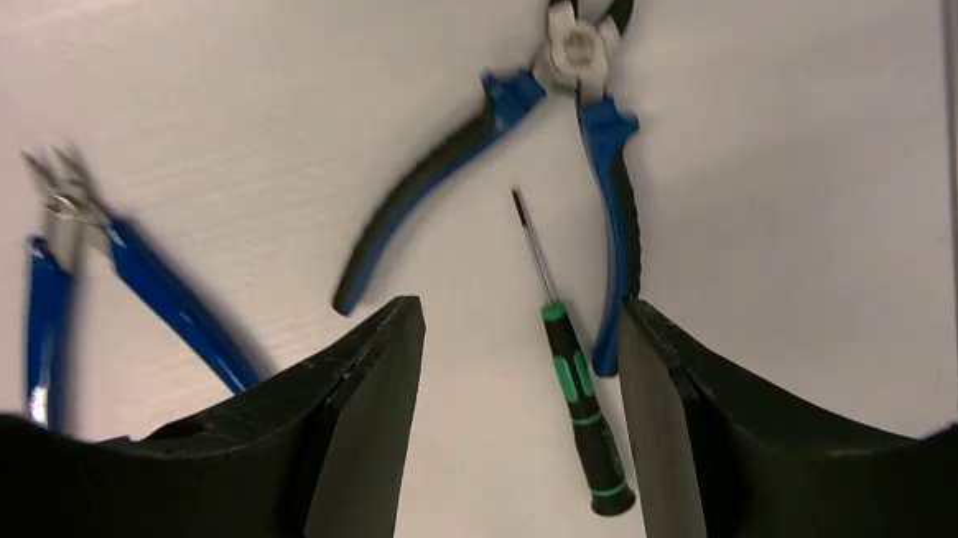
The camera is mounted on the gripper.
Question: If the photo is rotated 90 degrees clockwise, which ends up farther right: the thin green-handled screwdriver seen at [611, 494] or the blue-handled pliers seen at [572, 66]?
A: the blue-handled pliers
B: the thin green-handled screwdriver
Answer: A

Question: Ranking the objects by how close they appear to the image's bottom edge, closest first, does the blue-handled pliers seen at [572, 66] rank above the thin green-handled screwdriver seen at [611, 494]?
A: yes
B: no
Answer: B

